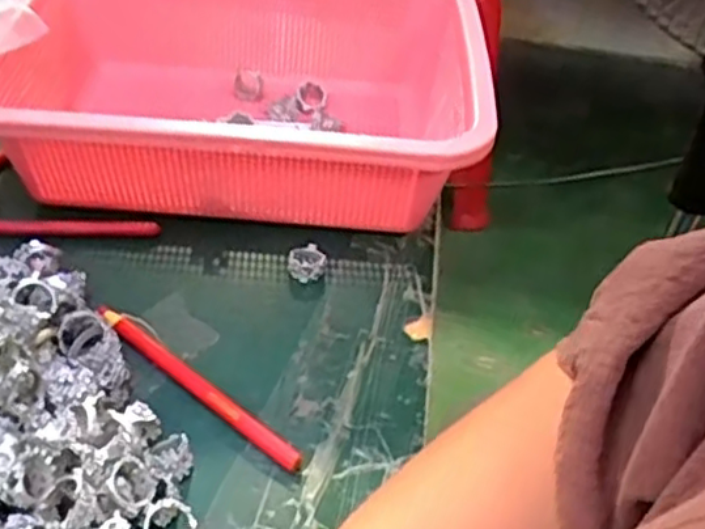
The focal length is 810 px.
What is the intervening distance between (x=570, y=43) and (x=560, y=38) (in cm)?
4.5

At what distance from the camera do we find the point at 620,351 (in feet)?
0.93

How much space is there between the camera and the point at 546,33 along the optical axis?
214.7 centimetres

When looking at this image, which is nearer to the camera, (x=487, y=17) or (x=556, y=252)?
(x=487, y=17)

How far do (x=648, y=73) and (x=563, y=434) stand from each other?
2.02 metres

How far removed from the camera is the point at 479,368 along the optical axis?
1.37m

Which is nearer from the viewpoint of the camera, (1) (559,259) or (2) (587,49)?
(1) (559,259)

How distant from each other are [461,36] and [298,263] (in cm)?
18.1

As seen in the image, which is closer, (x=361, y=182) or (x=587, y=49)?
(x=361, y=182)

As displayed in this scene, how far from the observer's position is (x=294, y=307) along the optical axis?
0.45 metres

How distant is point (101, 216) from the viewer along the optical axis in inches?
18.99

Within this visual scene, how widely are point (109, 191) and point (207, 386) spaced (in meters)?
0.15

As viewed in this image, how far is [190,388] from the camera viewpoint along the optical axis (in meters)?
0.40

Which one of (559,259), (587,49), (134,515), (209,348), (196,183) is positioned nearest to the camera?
(134,515)

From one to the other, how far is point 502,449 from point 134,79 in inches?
16.59

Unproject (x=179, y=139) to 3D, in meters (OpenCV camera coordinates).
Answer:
(-0.090, -0.065, 0.416)

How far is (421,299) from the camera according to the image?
18.23 inches

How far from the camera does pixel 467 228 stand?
1639 mm

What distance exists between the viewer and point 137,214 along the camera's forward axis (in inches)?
19.13

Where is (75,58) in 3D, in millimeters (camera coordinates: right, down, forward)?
(-197, -146, 566)

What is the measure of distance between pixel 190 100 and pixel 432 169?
0.799ft

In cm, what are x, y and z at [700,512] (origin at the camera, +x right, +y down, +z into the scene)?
(8.4, 6.0, 20.1)

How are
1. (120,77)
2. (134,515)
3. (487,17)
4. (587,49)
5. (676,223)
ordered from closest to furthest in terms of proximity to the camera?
(134,515) < (120,77) < (676,223) < (487,17) < (587,49)
